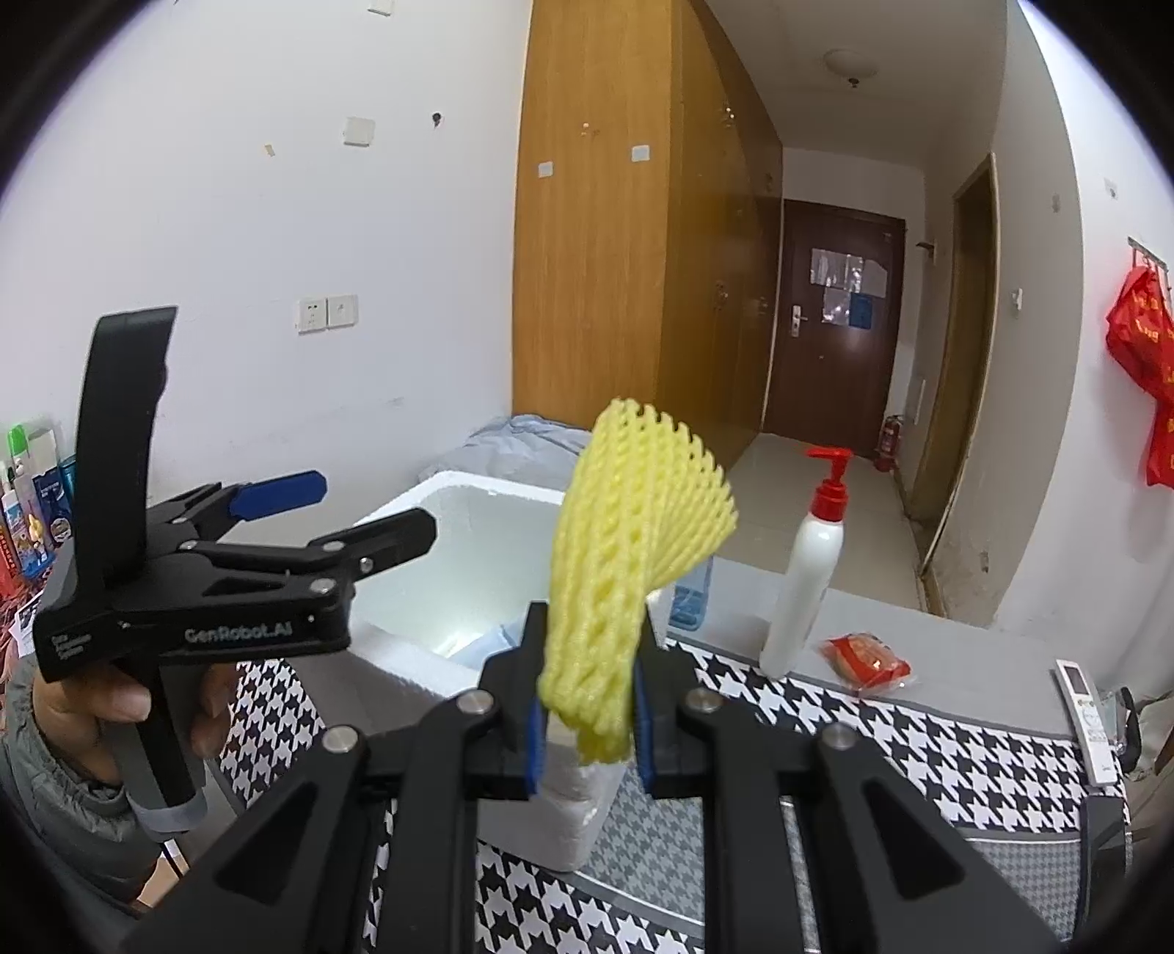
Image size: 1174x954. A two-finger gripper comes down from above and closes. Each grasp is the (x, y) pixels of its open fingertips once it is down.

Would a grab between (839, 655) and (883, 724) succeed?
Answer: No

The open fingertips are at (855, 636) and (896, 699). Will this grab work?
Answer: Yes

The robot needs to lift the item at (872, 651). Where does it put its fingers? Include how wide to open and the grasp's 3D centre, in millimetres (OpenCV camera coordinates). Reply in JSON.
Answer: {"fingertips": [[825, 637], [868, 702]], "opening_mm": 90, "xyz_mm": [237, 155, 343]}

